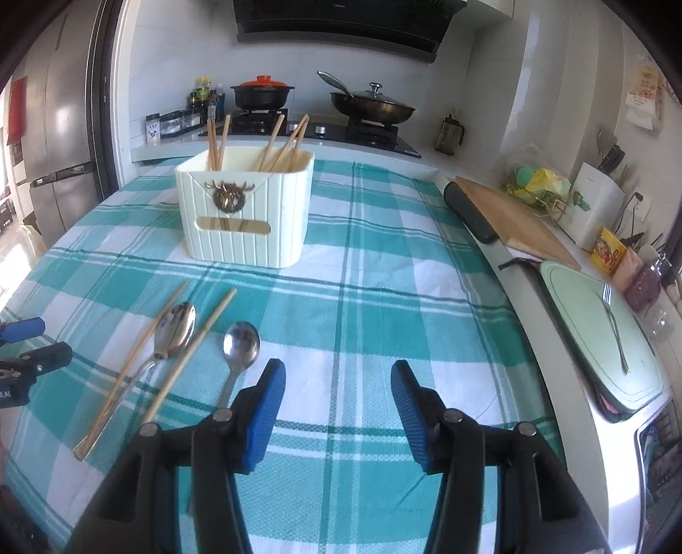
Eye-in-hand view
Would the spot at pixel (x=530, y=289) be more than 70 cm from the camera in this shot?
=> no
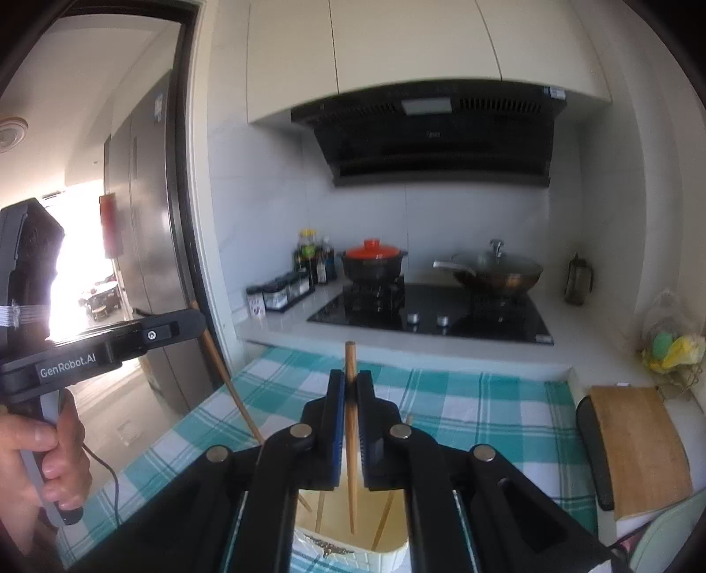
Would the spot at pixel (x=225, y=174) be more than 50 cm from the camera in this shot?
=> yes
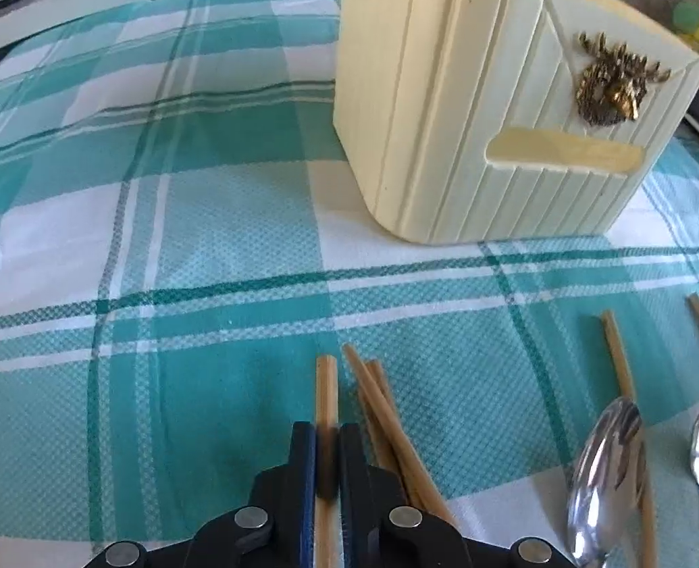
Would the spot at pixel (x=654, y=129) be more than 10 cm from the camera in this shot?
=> yes
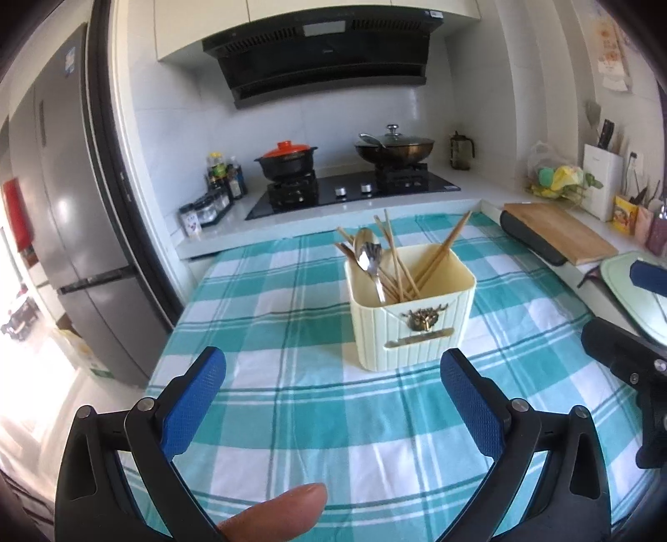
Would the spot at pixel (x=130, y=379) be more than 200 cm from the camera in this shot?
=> no
